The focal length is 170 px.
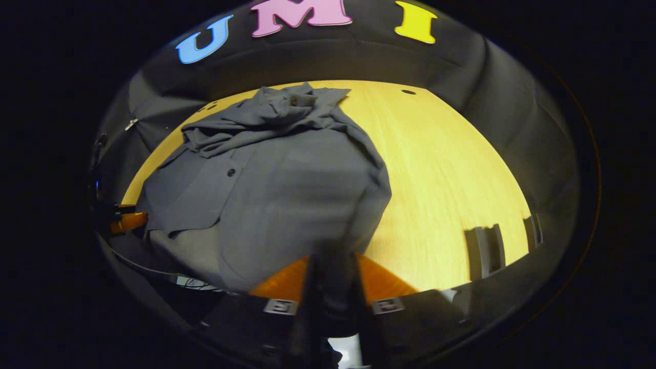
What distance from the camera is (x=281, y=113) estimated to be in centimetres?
21.0

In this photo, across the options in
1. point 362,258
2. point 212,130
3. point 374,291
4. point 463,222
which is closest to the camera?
point 374,291

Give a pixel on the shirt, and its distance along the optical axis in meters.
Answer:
(287, 190), 0.192 meters

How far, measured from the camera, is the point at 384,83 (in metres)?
0.515

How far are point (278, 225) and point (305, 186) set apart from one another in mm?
61

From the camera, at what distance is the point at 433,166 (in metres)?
0.205

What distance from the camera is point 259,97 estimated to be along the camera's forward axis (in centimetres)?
45.4

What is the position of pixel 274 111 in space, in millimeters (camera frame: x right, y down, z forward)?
(-80, -130, 210)

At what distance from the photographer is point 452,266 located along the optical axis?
117 mm

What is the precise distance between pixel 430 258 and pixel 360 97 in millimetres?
459

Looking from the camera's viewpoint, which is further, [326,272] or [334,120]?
[334,120]

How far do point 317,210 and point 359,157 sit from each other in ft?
0.343

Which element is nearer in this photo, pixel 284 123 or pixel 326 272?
pixel 326 272

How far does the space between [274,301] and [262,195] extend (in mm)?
149

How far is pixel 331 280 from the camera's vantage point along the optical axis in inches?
4.66

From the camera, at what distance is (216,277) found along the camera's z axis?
0.122 metres

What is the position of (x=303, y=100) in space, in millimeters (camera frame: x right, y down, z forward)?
(-42, -161, 227)

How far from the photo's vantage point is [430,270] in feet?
0.395
